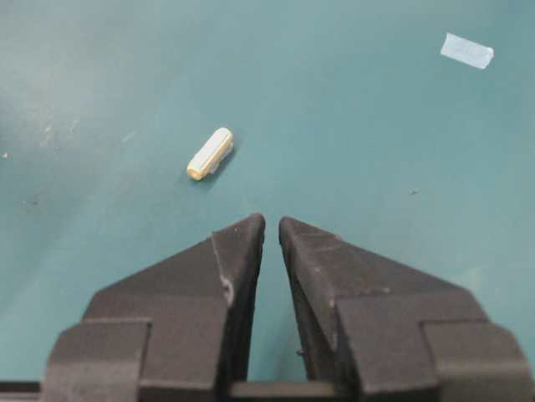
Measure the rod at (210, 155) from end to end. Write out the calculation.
Real size ≈ 2.5 cm
Endpoints: (191, 179), (231, 131)
Size in the image = √((231 − 191)² + (179 − 131)²) = 62 px
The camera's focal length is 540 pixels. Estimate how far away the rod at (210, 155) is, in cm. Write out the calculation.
Depth = focal length × real size ÷ size in the image = 540 × 2.5 ÷ 62 = 21.8 cm
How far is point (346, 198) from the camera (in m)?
0.213
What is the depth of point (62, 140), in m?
0.201
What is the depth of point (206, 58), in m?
0.234
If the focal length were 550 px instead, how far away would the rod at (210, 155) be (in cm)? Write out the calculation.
Depth = focal length × real size ÷ size in the image = 550 × 2.5 ÷ 62 = 22.2 cm
